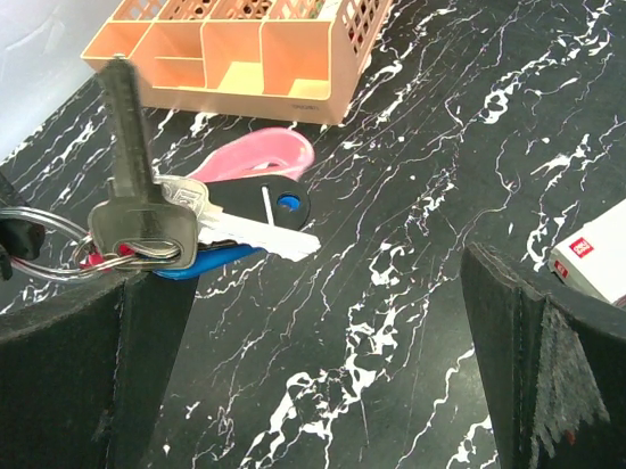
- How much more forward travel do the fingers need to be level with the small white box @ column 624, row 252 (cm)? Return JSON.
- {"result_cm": 8.3}
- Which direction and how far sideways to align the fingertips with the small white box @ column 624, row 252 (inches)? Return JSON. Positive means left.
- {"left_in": -7.8}
